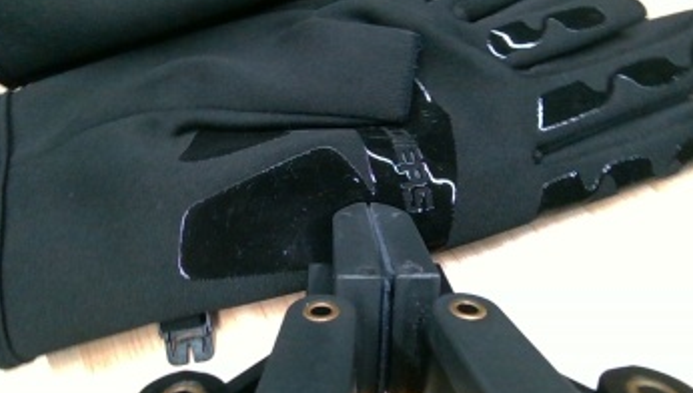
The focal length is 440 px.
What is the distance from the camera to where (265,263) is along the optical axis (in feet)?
0.35

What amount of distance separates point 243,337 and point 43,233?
56 mm

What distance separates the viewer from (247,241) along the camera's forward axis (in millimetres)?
108

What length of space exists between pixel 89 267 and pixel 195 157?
0.04m

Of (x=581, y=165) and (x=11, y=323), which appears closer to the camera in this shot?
(x=11, y=323)

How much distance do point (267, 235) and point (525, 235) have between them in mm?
69

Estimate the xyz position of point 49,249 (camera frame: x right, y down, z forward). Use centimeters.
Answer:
(-7.2, 1.3, 10.3)

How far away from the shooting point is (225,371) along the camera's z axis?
0.339 ft

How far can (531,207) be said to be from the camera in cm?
11.7

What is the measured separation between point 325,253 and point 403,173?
2.9 cm

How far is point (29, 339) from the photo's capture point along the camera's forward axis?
0.10 metres

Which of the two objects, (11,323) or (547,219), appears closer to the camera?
(11,323)

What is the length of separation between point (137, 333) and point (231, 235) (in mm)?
35

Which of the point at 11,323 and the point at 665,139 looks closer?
the point at 11,323

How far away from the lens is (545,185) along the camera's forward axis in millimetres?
118

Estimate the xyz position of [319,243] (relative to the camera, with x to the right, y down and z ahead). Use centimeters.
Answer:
(-0.7, 1.2, 11.0)

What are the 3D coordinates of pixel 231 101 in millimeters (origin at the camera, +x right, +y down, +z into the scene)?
(-34, -28, 129)

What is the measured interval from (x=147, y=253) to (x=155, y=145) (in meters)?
0.03

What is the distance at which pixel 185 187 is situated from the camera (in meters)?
0.11

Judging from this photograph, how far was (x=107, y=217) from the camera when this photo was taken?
0.11 metres

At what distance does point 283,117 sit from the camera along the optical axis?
126mm
